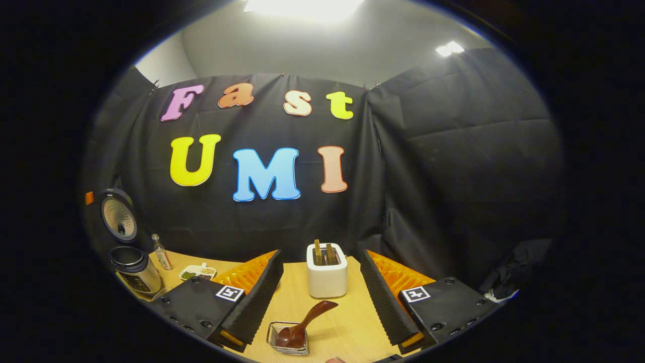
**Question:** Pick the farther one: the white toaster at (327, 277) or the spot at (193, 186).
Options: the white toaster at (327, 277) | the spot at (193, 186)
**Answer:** the spot at (193, 186)

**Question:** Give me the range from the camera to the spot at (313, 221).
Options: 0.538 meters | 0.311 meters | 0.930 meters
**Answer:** 0.930 meters

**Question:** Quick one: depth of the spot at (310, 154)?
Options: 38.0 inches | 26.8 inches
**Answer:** 38.0 inches

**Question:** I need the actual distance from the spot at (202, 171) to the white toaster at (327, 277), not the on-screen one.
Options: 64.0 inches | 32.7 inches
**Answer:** 32.7 inches

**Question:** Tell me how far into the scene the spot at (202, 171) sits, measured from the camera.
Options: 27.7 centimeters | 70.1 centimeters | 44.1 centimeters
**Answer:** 70.1 centimeters

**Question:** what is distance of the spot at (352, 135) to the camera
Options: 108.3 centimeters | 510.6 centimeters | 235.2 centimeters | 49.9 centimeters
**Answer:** 108.3 centimeters

